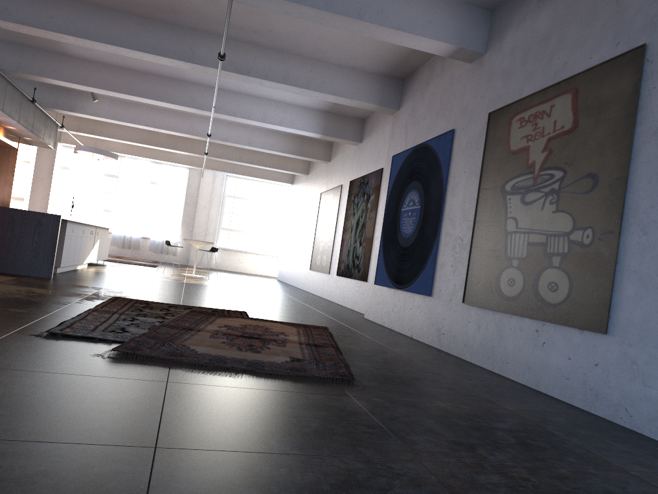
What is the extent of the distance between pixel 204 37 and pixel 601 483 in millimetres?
8117

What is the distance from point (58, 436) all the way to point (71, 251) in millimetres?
9111

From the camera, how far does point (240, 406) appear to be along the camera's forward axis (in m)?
2.99

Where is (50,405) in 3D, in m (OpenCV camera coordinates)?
(-1.23, 0.70, 2.58)

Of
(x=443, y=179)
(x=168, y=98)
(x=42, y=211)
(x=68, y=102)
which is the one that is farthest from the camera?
(x=42, y=211)

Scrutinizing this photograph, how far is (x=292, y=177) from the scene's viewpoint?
20718 mm

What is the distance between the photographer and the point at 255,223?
23450 millimetres

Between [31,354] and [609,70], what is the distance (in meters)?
4.56

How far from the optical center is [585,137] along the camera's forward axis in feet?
15.0

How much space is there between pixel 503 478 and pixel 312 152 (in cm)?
1316

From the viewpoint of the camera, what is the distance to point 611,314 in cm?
401

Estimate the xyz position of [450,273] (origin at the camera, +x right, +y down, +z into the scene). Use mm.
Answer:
(1422, 315, 6655)

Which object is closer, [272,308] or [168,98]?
[272,308]

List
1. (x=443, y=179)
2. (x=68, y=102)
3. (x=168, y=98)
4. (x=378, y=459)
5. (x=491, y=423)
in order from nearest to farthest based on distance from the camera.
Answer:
(x=378, y=459) < (x=491, y=423) < (x=443, y=179) < (x=168, y=98) < (x=68, y=102)

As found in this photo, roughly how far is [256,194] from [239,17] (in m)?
15.6

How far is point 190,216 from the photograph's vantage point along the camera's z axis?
74.1 feet

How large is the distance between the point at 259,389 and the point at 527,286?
278cm

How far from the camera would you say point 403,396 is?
3.76 m

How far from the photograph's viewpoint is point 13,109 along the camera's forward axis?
37.6 feet

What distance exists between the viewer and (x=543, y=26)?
216 inches

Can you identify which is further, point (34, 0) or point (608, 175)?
point (34, 0)

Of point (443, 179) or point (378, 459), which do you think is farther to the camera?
point (443, 179)

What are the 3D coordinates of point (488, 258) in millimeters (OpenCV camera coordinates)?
(1636, 123, 5812)
